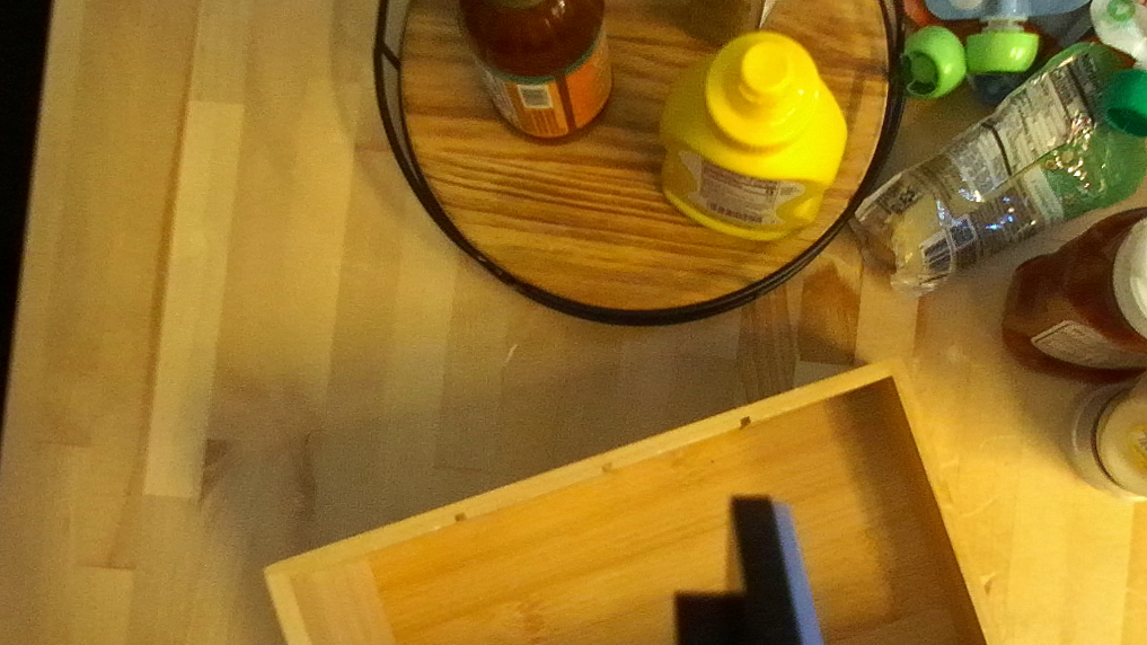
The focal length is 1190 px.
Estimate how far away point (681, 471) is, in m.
0.56
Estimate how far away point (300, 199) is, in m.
0.58
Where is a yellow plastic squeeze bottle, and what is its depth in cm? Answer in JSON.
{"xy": [753, 125], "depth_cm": 41.2}
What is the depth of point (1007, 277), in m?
0.57
